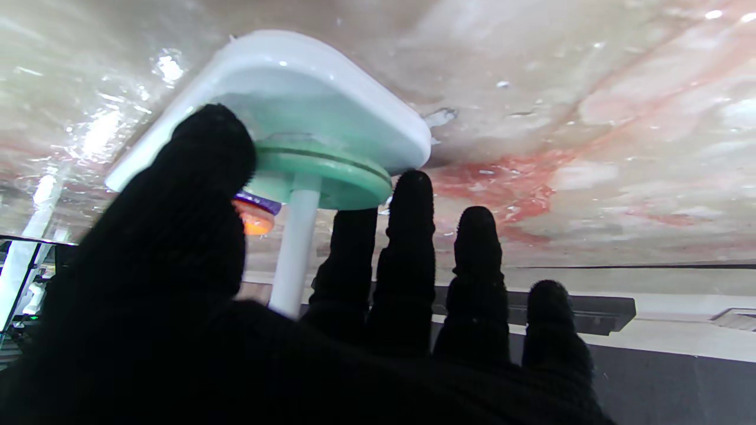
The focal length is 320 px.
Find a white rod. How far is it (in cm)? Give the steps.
Location: (287, 291)
Edges: (282, 243), (310, 248)
Apparent size = √((310 − 282)² + (248 − 243)²) = 28 px
True size ≈ 1.1 cm
Distance from the camera = focal length × true size / apparent size = 320 × 1.1 / 28 = 12.6 cm
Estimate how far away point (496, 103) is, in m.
0.11
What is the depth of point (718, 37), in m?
0.08
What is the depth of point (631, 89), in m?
0.10
